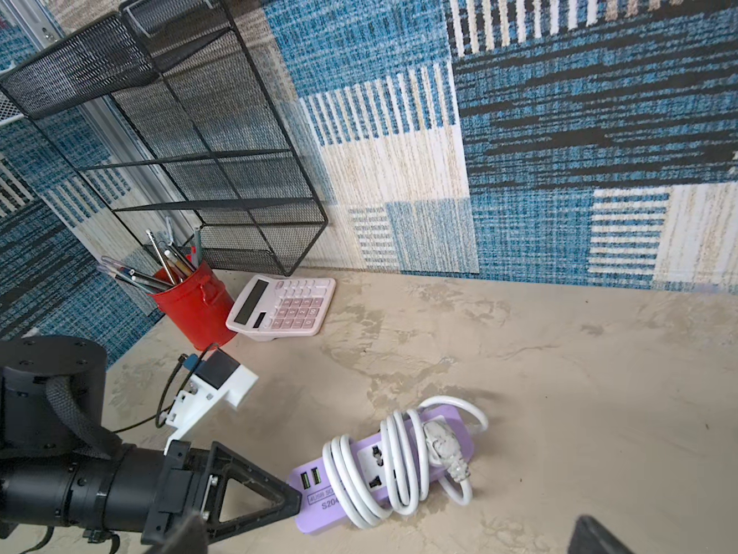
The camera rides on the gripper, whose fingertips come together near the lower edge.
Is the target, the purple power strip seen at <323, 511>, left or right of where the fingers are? My answer: left.
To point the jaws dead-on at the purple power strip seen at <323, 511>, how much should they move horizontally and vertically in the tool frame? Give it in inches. Go 2.2 in to the left and 6.7 in down.
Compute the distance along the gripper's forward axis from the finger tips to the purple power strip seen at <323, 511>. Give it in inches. 5.8 in from the fingertips.
